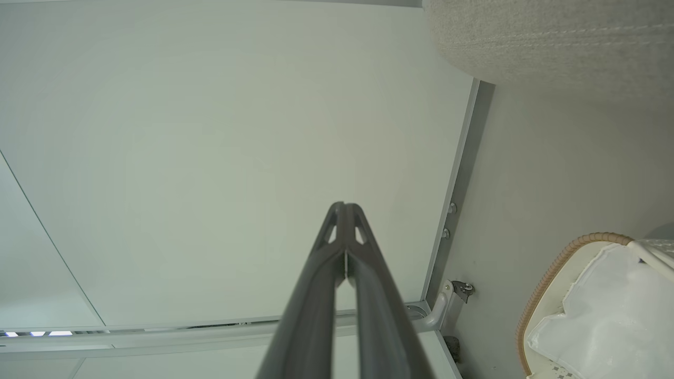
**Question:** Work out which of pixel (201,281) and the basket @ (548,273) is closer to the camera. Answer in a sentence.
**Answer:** That's the basket @ (548,273).

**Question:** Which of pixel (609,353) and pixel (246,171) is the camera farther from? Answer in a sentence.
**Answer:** Pixel (246,171) is further.

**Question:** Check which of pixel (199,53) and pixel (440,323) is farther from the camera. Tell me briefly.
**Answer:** pixel (440,323)

